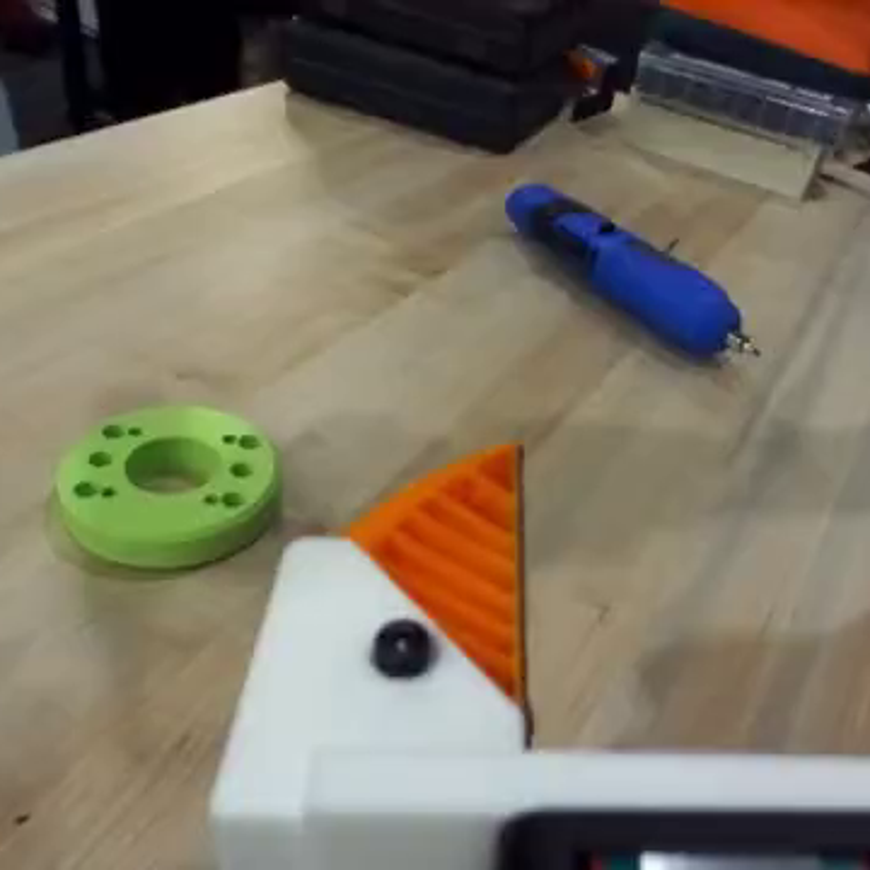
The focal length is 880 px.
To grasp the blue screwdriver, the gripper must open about 4.3 centimeters.
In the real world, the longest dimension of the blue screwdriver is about 20.8 centimeters.
